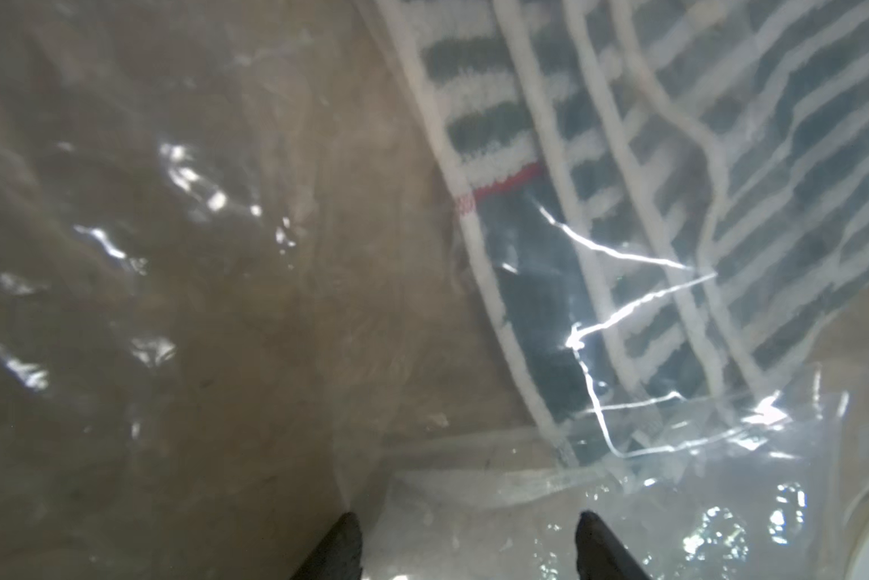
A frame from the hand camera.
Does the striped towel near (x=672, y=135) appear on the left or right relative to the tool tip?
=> Confirmed: right.
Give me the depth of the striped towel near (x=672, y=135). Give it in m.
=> The camera is 0.102 meters from the striped towel near (x=672, y=135).
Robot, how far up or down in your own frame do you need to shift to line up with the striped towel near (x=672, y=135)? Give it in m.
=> Just 0.083 meters up.
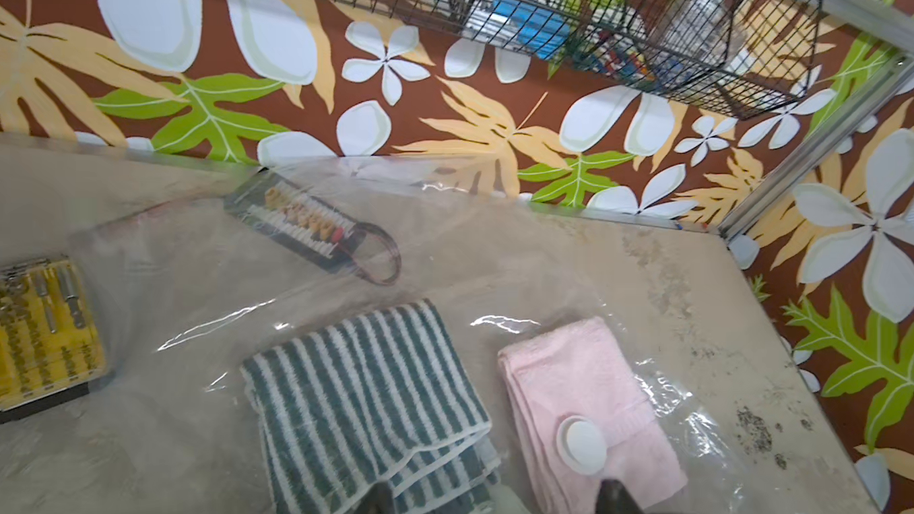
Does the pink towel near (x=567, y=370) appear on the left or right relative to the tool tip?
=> Confirmed: right.
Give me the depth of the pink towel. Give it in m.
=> The camera is 0.504 meters from the pink towel.
